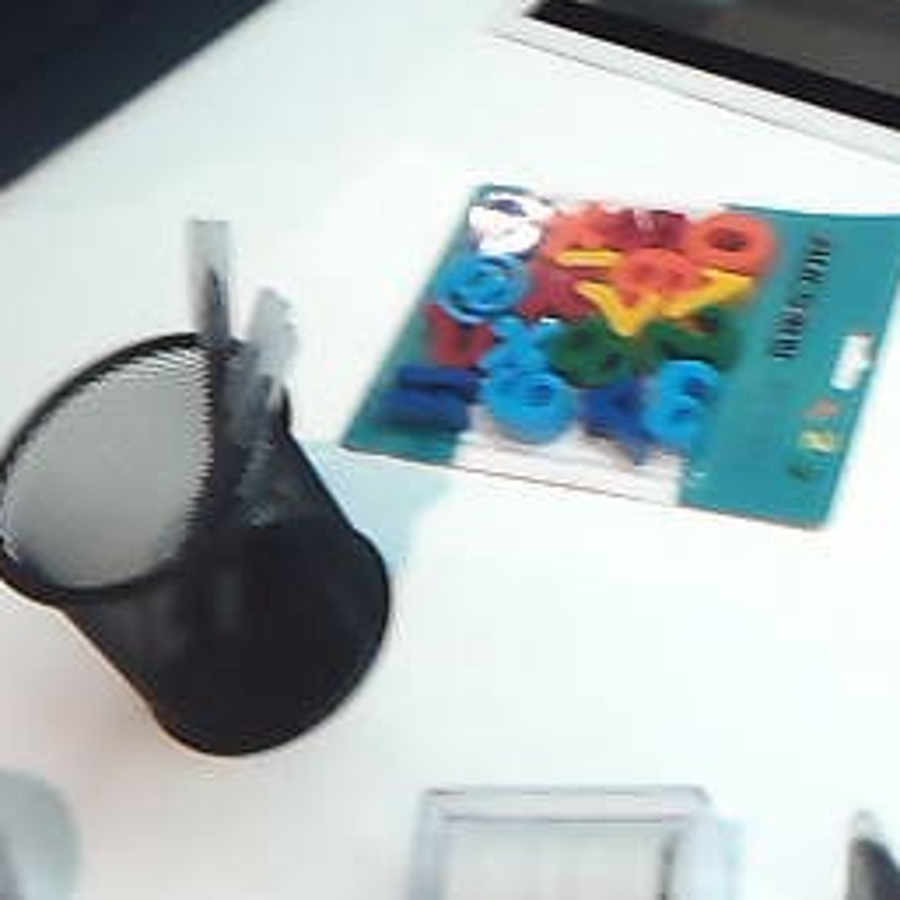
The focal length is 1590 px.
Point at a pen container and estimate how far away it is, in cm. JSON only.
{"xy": [183, 569], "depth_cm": 41.4}
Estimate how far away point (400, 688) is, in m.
0.485
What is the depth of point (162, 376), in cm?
47.8
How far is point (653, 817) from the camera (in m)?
0.393
